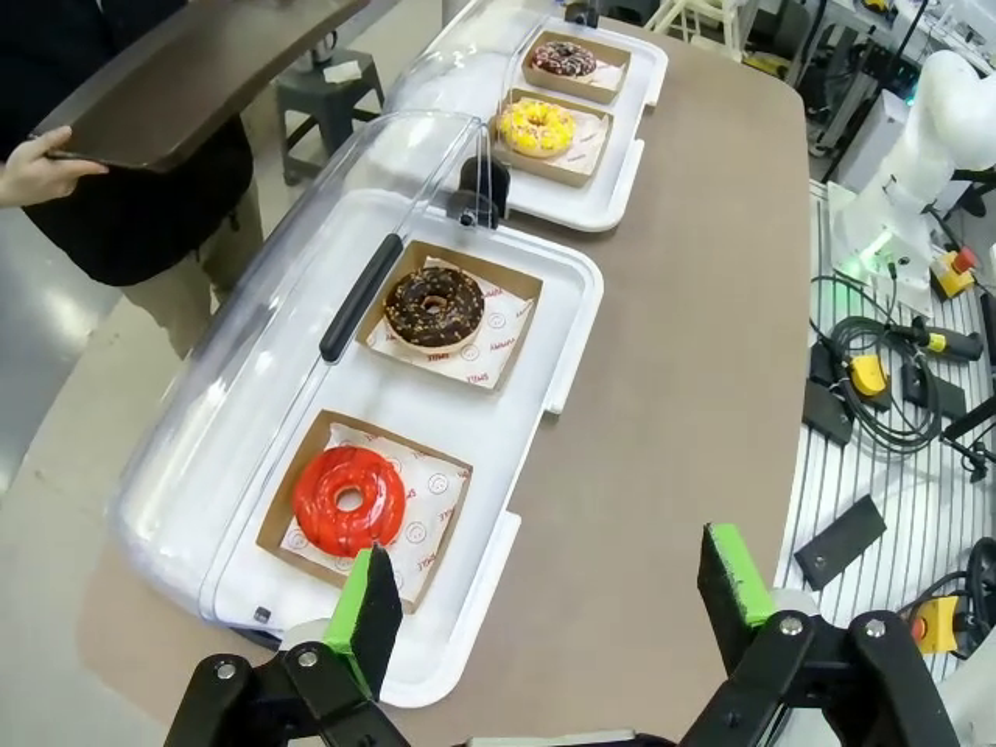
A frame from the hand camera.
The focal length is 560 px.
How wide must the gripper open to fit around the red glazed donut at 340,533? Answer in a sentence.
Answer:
The red glazed donut at 340,533 measures 0.092 m across.
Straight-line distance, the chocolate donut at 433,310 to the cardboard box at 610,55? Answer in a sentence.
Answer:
From the chocolate donut at 433,310 to the cardboard box at 610,55 it is 0.552 m.
